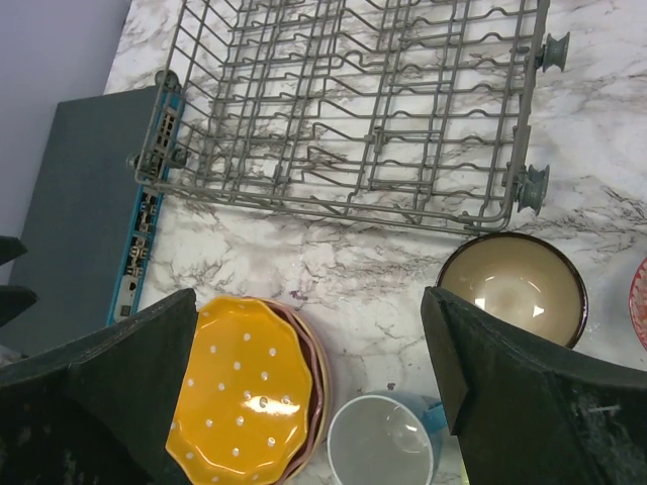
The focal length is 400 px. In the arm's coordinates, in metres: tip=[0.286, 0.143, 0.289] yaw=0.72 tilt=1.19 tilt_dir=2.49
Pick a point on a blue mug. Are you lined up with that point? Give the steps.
Blue mug: at (385, 442)
Spot straight below the gripper: (448, 332)
Error right in the picture: about -0.064 m
Error up in the picture: about -0.100 m
Picture right, in the arm's axes = (cos(yaw), sin(yaw)) = (cos(0.72), sin(0.72)) = (0.752, 0.659)
Picture up, in the arm's axes = (-sin(yaw), cos(yaw)) = (-0.659, 0.752)
Move = error right * picture right + error up * picture up = -0.064 * (0.752, 0.659) + (-0.100) * (-0.659, 0.752) = (0.018, -0.117) m
New position = tip + move = (0.286, 0.143) + (0.018, -0.117) = (0.304, 0.026) m
Length of the move = sqrt(0.018^2 + (-0.117)^2) = 0.118 m
Lined up (within 0.02 m)? 0.118 >= 0.02, so no
